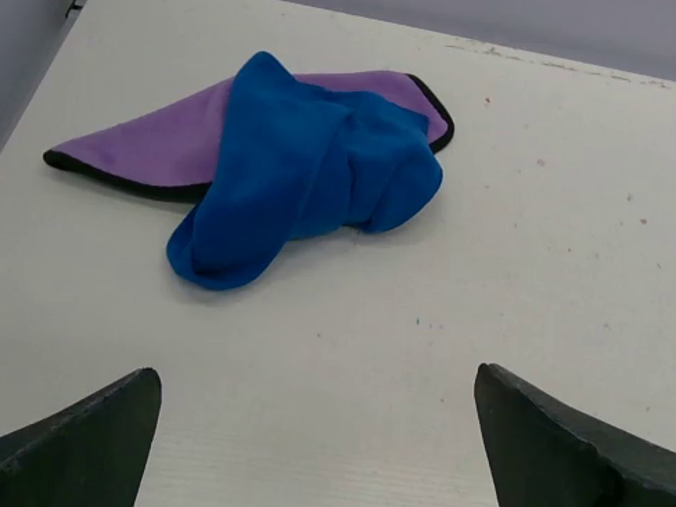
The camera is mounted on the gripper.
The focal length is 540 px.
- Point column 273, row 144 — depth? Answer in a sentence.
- The distance from the camera to point column 273, row 144 is 39.6 cm.
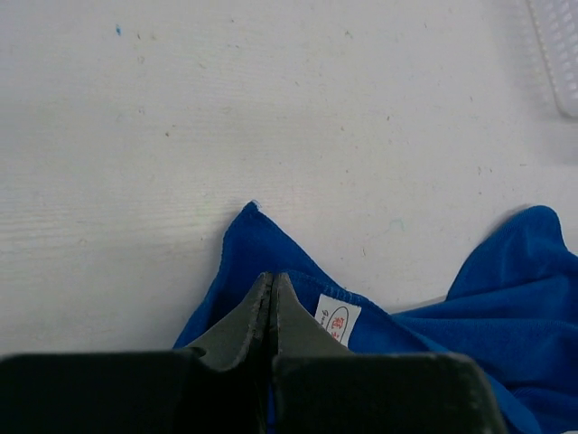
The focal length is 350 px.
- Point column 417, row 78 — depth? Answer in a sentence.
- The distance from the camera to point column 417, row 78 is 29.0 cm.
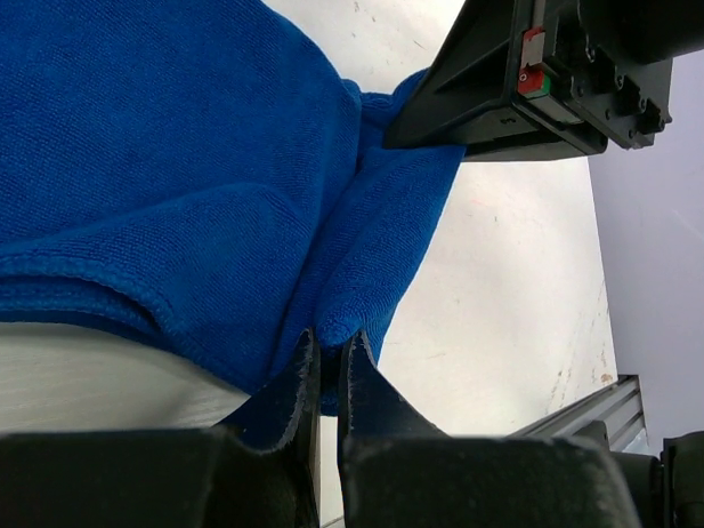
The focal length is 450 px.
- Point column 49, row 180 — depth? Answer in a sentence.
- The distance from the camera to point column 49, row 180 is 11.8 cm.
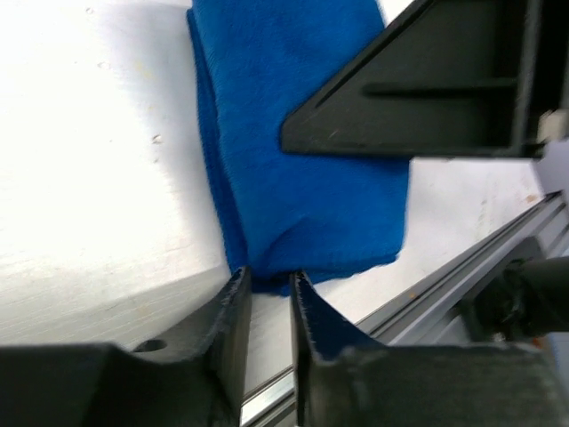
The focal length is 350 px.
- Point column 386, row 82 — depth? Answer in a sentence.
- The distance from the camera to point column 386, row 82 is 12.5 cm.
